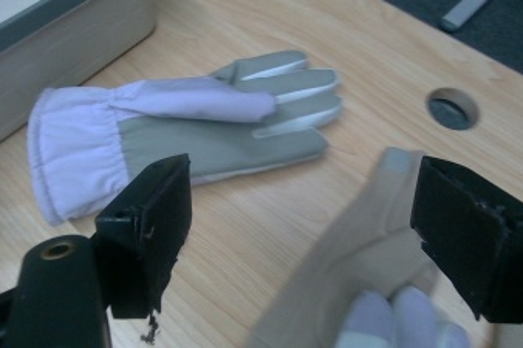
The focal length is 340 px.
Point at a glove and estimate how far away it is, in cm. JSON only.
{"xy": [239, 116], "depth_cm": 24.9}
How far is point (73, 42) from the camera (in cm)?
27.9
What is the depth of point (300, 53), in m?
0.318
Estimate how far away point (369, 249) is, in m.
0.236
